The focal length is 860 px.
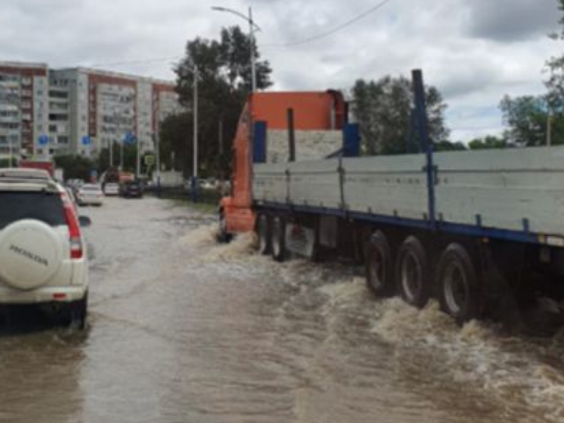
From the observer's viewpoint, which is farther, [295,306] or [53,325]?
[295,306]

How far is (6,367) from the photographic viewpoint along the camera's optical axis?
7.41 metres

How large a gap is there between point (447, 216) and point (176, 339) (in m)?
3.19

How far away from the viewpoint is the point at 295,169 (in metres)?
15.5

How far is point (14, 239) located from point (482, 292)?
473cm

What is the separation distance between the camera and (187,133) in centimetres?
6761

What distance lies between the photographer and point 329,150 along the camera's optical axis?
721 inches

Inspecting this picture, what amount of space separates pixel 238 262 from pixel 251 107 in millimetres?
3595

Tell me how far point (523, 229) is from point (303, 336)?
2.66 meters

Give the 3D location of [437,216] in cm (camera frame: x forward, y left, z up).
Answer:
(962, -172, -5)

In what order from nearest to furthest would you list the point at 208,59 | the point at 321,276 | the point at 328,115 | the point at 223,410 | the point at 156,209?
the point at 223,410, the point at 321,276, the point at 328,115, the point at 156,209, the point at 208,59

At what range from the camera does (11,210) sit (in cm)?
872

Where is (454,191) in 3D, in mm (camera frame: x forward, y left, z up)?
(9221, -1823, 213)

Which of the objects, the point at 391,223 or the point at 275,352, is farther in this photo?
the point at 391,223

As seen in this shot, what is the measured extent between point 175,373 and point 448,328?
11.1ft

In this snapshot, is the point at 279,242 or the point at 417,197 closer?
the point at 417,197

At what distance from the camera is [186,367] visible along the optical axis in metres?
7.60

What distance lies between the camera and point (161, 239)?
23.0 meters

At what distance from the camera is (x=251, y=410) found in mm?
6200

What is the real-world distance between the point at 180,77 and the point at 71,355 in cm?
6416

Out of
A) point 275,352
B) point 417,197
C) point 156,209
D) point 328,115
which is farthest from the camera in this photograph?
point 156,209

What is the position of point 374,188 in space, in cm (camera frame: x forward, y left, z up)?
(1160, -124, 31)

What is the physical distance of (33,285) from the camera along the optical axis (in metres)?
8.26
